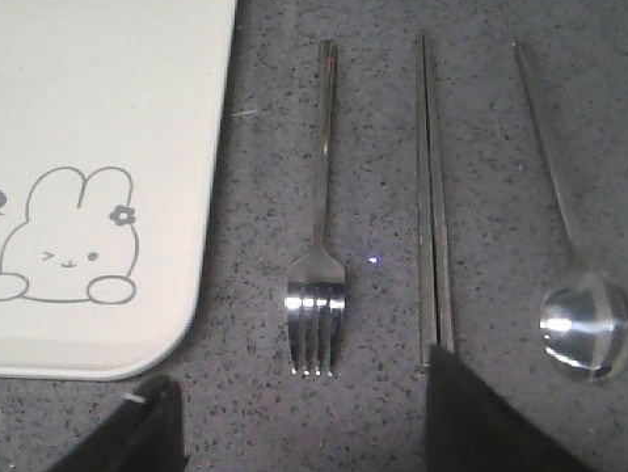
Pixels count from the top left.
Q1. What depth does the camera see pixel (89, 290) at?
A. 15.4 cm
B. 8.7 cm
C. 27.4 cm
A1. C. 27.4 cm

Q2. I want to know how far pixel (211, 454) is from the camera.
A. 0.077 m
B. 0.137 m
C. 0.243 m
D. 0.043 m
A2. C. 0.243 m

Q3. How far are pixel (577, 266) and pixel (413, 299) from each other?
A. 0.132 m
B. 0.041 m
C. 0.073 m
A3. C. 0.073 m

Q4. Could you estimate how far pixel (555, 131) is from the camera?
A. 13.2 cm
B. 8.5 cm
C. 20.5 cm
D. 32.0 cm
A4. D. 32.0 cm

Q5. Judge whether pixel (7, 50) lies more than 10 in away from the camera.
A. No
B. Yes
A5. B. Yes

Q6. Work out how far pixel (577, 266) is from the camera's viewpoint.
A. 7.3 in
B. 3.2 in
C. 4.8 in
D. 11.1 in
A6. D. 11.1 in

